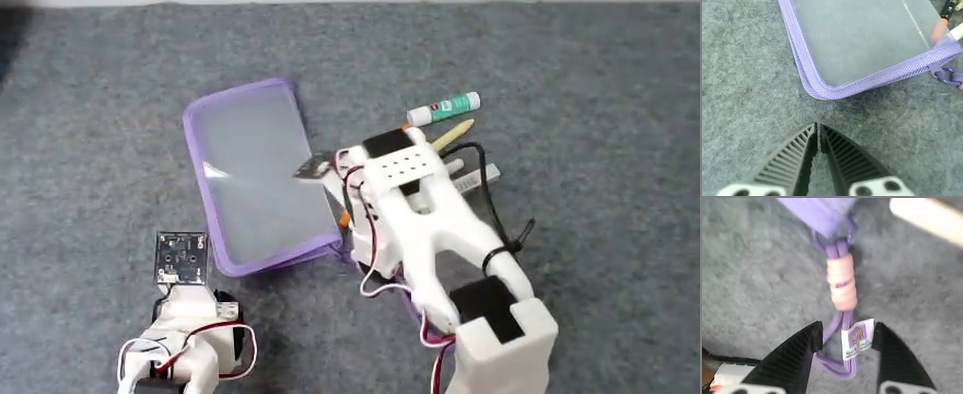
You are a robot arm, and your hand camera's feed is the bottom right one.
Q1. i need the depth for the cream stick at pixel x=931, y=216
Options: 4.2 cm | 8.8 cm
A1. 8.8 cm

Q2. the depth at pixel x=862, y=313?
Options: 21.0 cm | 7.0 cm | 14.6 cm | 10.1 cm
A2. 14.6 cm

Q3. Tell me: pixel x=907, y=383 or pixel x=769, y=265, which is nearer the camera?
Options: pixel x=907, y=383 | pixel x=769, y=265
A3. pixel x=907, y=383

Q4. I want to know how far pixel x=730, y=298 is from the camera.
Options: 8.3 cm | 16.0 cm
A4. 16.0 cm

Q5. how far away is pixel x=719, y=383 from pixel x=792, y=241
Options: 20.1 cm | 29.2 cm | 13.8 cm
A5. 20.1 cm

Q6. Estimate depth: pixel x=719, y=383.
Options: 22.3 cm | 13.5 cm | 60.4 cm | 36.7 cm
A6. 22.3 cm

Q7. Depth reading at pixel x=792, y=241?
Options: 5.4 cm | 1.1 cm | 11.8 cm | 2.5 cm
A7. 11.8 cm

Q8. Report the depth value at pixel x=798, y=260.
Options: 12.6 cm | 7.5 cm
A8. 12.6 cm

